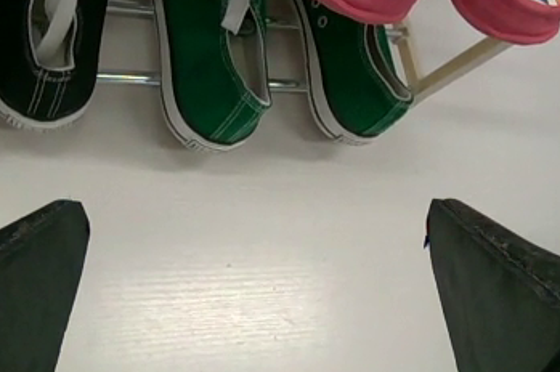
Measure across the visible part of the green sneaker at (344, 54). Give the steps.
Real size ≈ 6.5 cm
Edges: (306, 64), (389, 43)
Apparent size = √((389 − 306)² + (64 − 43)²) = 86 px
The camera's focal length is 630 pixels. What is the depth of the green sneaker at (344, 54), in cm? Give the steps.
Depth = focal length × real size ÷ apparent size = 630 × 6.5 ÷ 86 = 47.6 cm
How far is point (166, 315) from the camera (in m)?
0.42
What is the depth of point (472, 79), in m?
0.64
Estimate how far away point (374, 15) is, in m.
0.30
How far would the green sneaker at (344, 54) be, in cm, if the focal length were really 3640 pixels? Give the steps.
Depth = focal length × real size ÷ apparent size = 3640 × 6.5 ÷ 86 = 275.1 cm
